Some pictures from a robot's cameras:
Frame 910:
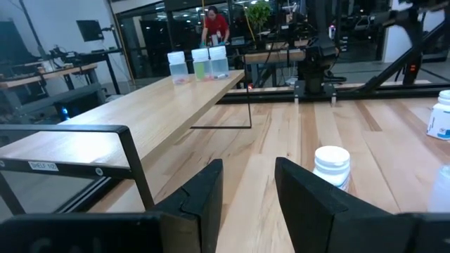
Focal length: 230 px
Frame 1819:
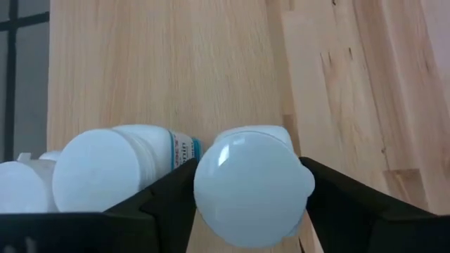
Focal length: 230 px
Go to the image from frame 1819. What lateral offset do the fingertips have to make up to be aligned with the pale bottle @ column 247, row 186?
Left 0.1 in.

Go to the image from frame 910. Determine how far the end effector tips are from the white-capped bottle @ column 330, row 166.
Approx. 7.8 in.

